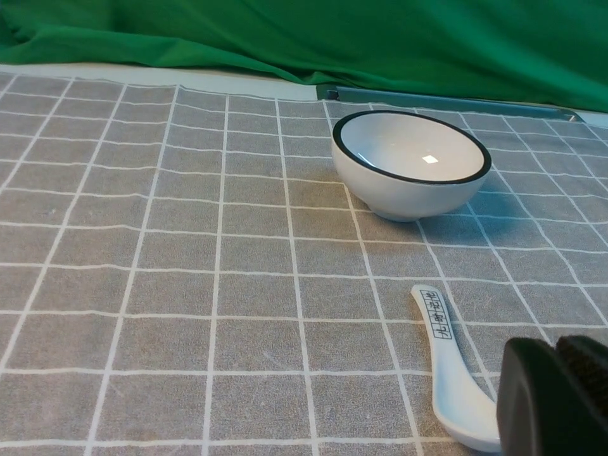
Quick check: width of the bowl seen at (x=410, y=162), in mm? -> 108 mm
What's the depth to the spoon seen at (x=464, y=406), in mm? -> 278 mm
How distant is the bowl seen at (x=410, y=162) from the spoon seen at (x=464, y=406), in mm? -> 213 mm
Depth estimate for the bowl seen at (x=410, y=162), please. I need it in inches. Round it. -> 17 in
